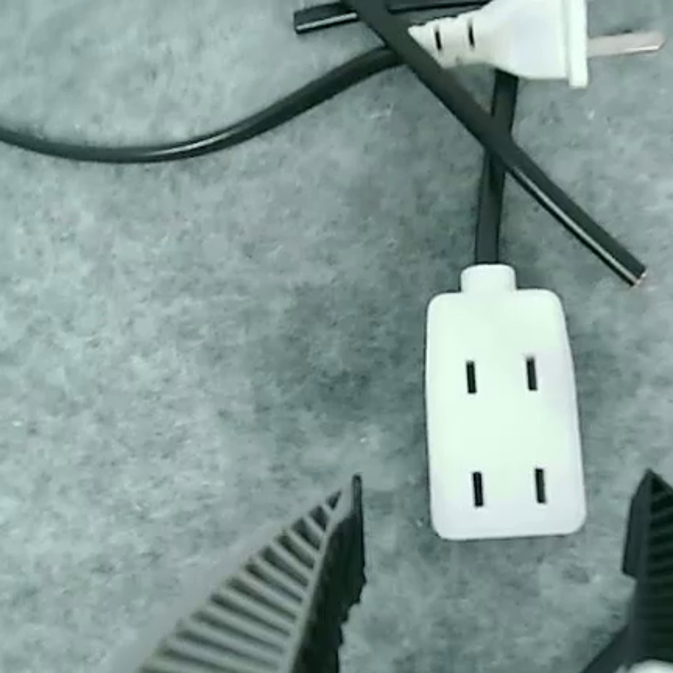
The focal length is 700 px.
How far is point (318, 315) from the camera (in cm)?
15.8
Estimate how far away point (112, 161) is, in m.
0.157
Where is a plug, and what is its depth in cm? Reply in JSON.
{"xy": [505, 458], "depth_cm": 13.8}
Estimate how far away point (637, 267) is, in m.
0.158
